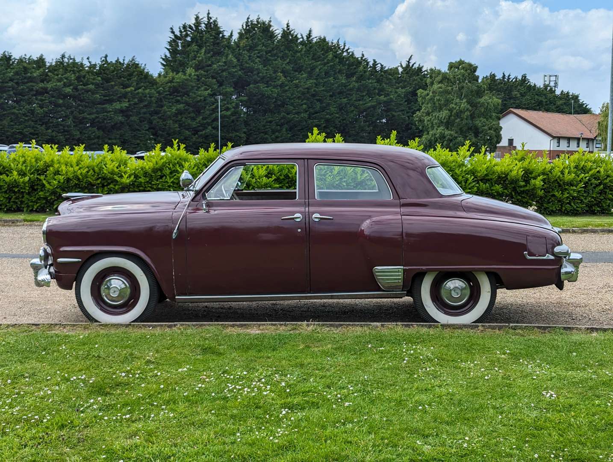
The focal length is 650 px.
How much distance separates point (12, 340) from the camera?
568cm

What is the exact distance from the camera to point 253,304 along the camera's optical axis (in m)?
7.45

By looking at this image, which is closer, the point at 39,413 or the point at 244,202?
the point at 39,413

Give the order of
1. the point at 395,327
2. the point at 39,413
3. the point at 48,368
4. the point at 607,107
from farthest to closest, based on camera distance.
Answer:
the point at 607,107, the point at 395,327, the point at 48,368, the point at 39,413

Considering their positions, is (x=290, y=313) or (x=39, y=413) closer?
(x=39, y=413)

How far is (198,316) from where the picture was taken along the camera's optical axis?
688cm

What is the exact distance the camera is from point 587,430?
3.85 metres

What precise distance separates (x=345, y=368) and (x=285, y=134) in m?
70.3

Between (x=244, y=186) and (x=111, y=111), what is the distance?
59.7 meters

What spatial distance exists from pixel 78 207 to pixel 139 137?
6115 cm

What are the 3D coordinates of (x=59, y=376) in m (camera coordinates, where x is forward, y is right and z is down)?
(4.77, -1.80, 1.06)

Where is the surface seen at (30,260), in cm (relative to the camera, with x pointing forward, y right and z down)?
(1059, -448, 48)

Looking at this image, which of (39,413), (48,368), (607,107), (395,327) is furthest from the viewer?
(607,107)

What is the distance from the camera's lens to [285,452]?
3.59 m

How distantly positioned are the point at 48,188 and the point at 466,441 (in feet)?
46.1

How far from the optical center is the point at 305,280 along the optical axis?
616 cm

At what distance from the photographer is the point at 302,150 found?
250 inches

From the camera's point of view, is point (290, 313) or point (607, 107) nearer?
point (290, 313)

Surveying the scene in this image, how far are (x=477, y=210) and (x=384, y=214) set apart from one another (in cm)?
92

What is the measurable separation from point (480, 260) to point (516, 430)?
2435 mm

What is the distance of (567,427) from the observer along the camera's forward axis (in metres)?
3.89

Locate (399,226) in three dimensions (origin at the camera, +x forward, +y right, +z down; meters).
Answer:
(6.08, 0.86, -0.05)

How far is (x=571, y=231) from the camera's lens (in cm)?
1345
